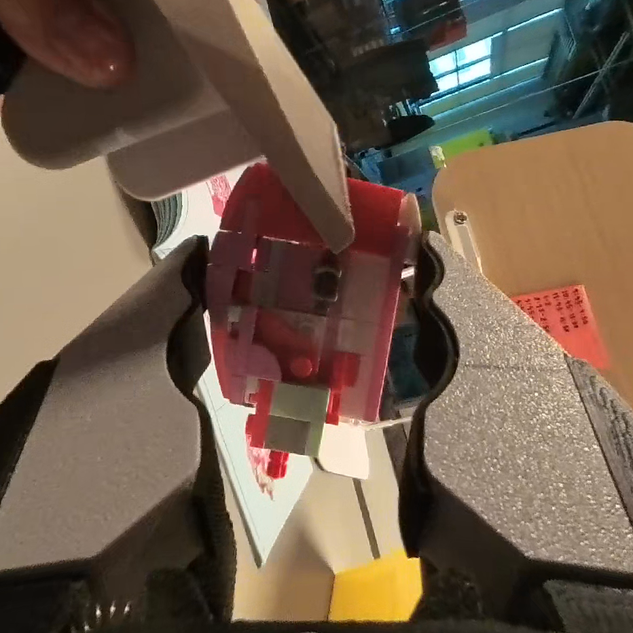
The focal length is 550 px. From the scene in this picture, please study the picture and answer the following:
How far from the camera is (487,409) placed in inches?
3.28

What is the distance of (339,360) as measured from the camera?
128 millimetres

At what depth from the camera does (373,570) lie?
1.378 ft

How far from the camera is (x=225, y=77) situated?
0.330 feet

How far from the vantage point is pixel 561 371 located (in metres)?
0.090
